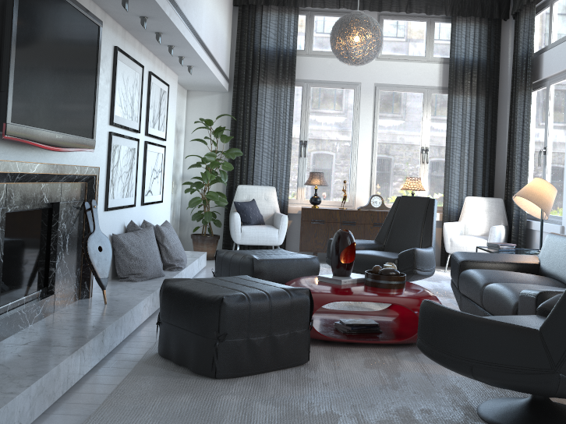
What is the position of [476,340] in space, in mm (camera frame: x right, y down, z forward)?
(702, 466, 2517)

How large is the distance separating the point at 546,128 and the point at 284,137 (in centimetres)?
284

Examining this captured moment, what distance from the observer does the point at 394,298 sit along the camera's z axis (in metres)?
3.80

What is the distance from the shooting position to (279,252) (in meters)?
5.05

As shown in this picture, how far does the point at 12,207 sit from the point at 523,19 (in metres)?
6.02

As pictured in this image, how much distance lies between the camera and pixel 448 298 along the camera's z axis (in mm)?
5608

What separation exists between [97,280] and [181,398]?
1.32 m

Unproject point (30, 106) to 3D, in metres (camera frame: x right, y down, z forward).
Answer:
(-1.06, -0.45, 2.92)

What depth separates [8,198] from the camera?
9.77 feet

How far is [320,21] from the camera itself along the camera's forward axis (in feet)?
26.1

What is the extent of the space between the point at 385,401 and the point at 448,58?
5854 millimetres

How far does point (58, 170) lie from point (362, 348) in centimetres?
184

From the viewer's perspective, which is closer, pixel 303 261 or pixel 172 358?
pixel 172 358

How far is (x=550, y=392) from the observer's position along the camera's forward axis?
2.39 metres

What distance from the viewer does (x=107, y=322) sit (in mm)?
3493

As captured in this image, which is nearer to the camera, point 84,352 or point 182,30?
point 84,352

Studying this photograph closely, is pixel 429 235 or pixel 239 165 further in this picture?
pixel 239 165

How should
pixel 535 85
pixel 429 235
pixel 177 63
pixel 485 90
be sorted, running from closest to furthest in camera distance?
1. pixel 429 235
2. pixel 177 63
3. pixel 535 85
4. pixel 485 90

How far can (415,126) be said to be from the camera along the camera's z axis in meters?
8.00

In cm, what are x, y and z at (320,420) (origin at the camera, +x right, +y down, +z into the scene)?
(14, 78, 265)

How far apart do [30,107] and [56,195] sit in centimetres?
73

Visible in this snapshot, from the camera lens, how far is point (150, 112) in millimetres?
5641

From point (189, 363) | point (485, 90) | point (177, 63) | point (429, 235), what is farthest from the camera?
point (485, 90)
